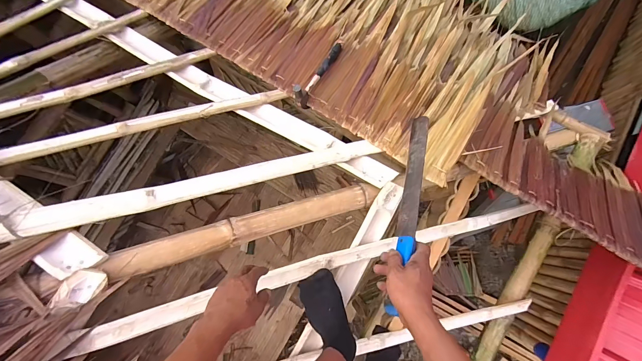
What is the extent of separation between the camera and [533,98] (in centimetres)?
112.1

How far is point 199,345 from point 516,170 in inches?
36.05

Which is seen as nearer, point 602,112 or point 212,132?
point 602,112

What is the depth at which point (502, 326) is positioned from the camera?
102.5 cm

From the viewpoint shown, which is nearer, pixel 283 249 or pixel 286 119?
pixel 286 119

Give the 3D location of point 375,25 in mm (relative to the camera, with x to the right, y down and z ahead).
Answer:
(181, -510, 993)

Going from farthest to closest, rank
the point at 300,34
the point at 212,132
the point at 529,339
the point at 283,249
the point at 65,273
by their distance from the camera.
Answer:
1. the point at 283,249
2. the point at 212,132
3. the point at 529,339
4. the point at 300,34
5. the point at 65,273

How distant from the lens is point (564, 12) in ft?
3.885

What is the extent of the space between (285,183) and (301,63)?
157.6cm

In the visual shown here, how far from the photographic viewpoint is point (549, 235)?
106.9 centimetres

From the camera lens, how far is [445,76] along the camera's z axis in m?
0.963

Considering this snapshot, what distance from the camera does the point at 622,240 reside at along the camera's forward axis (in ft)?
2.612

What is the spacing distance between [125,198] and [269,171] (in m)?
0.290

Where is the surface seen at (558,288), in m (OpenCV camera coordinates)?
(1.404, 0.640, 1.787)

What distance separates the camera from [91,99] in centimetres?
231.1

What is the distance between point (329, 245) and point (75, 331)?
76.44 inches

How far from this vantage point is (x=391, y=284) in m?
0.436

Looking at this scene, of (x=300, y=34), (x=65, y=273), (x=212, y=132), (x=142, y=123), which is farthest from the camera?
(x=212, y=132)

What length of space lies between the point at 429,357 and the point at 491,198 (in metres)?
1.928

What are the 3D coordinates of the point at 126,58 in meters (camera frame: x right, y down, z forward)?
(-0.581, -0.365, 0.904)

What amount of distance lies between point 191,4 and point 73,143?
2.099 feet

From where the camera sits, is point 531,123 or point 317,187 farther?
point 317,187

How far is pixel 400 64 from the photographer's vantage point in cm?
93.2
